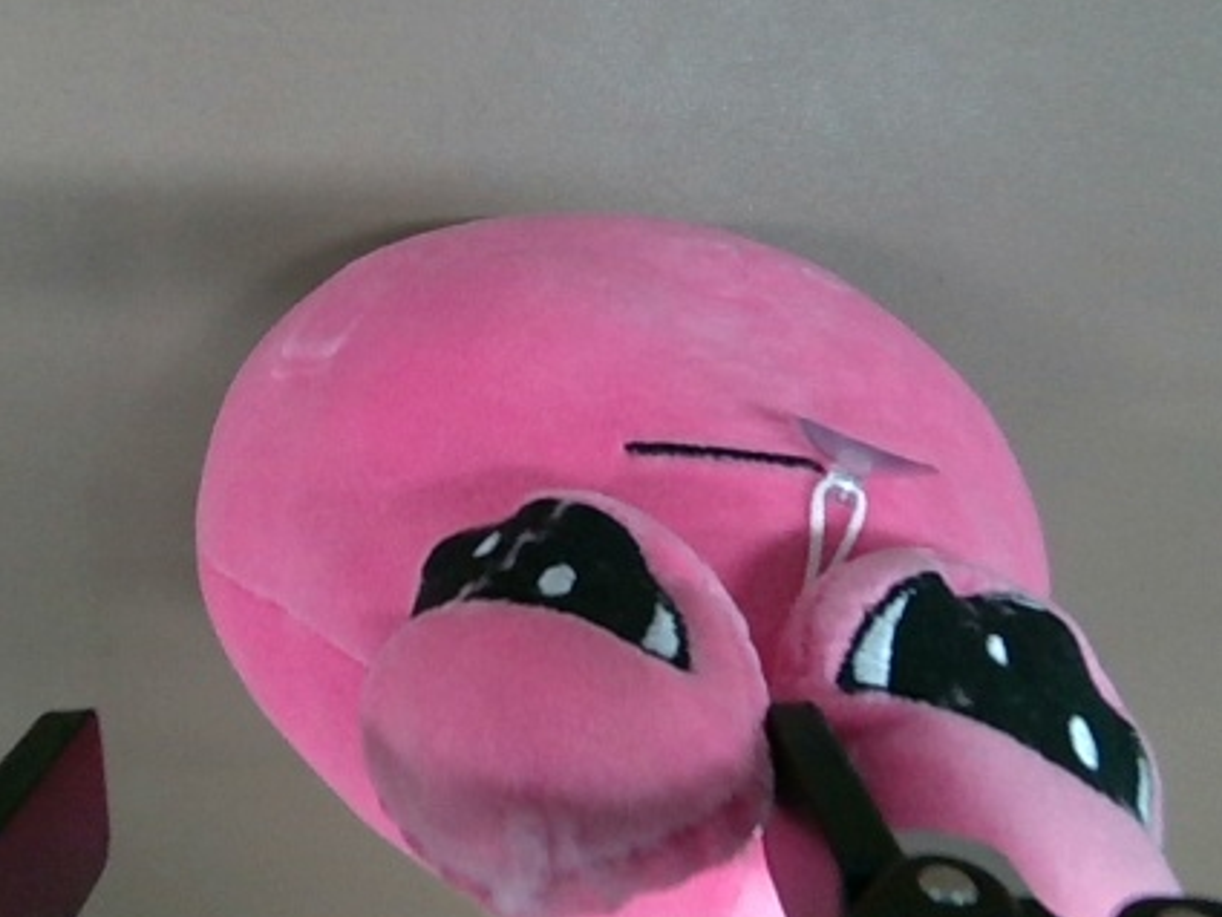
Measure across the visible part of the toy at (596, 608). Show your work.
True size ≈ 15.5 cm
Edge pixels: (240, 668), (1039, 534)
Size in the image = √((1039 − 240)² + (668 − 534)²) = 810 px
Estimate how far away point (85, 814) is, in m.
0.142
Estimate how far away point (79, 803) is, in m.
0.140
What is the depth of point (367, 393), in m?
0.204
